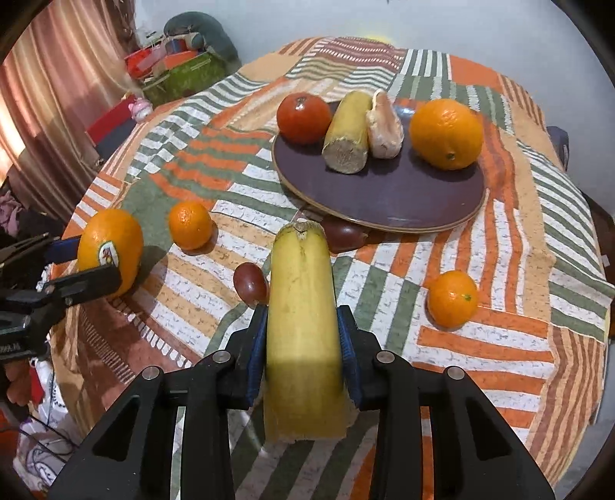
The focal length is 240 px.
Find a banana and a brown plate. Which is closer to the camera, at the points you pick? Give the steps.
Banana: pixel (306, 401), depth ≈ 7.3 cm
Brown plate: pixel (398, 195), depth ≈ 17.0 cm
Compare the depths: 7.3 < 17.0
Closer: banana
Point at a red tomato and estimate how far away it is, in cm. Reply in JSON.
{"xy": [304, 117], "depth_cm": 17.7}
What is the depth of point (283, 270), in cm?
11.4
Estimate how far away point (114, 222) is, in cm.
11.5
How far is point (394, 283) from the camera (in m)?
0.139
